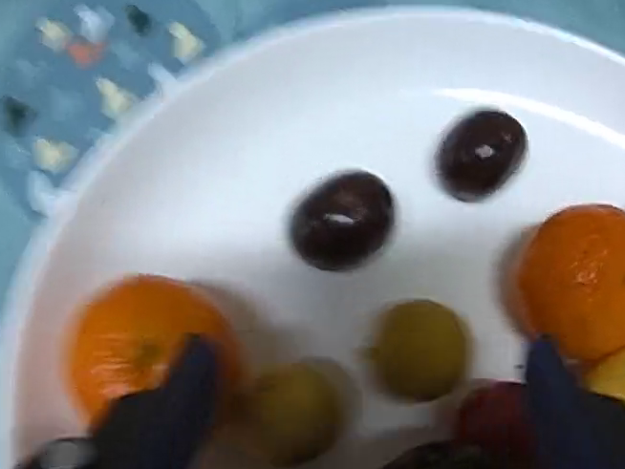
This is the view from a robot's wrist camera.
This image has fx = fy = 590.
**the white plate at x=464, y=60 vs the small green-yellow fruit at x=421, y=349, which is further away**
Comparing how far the white plate at x=464, y=60 and the small green-yellow fruit at x=421, y=349 are from the camera, the farther is the white plate.

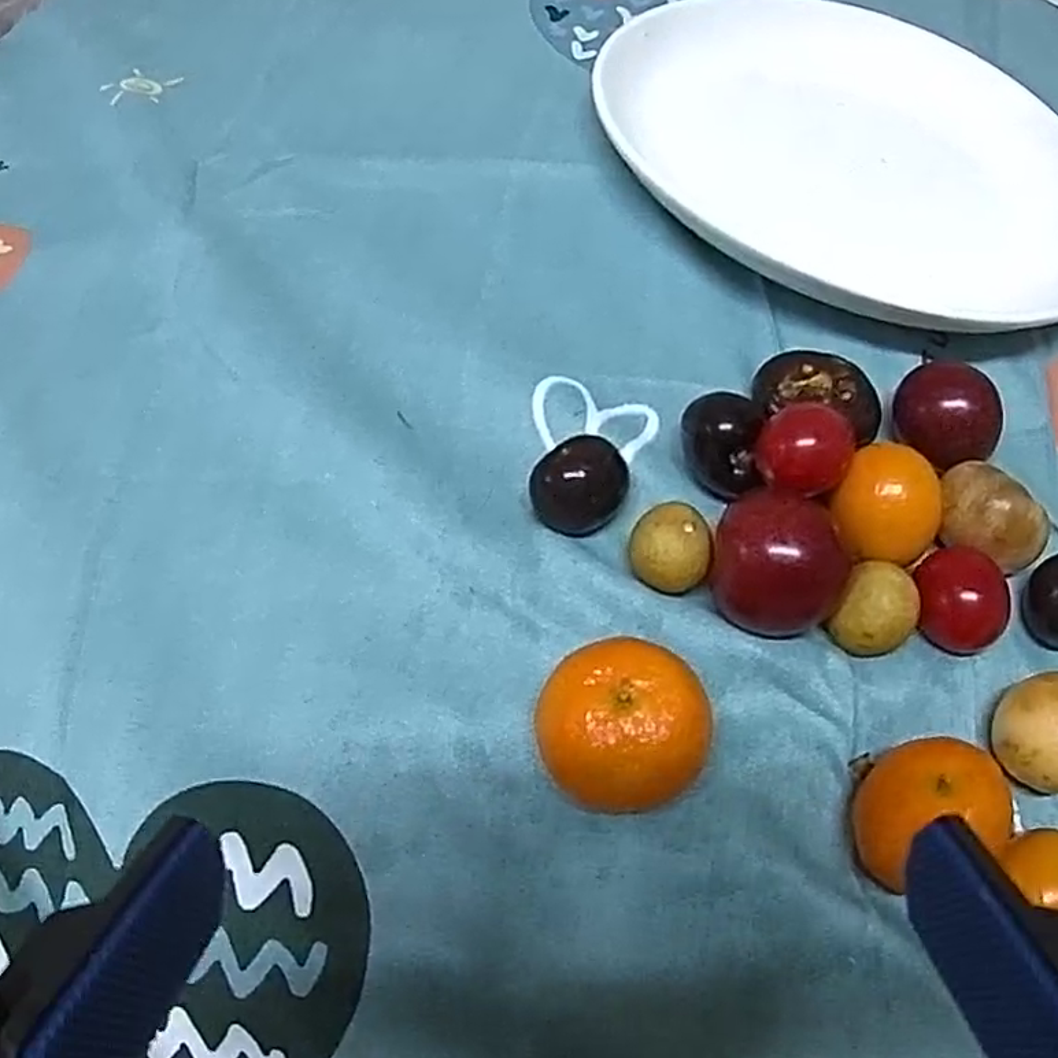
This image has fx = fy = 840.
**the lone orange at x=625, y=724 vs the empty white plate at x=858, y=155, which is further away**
Comparing how far the lone orange at x=625, y=724 and the empty white plate at x=858, y=155 are from the camera, the farther is the empty white plate.

